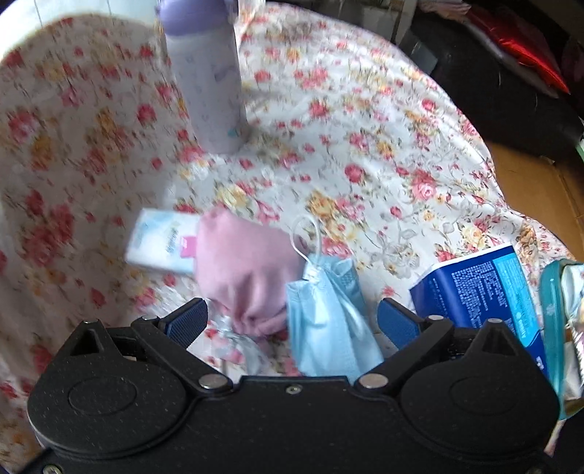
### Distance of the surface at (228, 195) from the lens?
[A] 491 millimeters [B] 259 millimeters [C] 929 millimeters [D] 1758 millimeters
B

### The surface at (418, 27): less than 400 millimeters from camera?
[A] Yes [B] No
B

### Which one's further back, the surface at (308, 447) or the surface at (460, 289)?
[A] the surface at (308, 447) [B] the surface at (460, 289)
B

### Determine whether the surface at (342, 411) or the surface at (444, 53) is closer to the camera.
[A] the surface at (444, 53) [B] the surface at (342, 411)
B

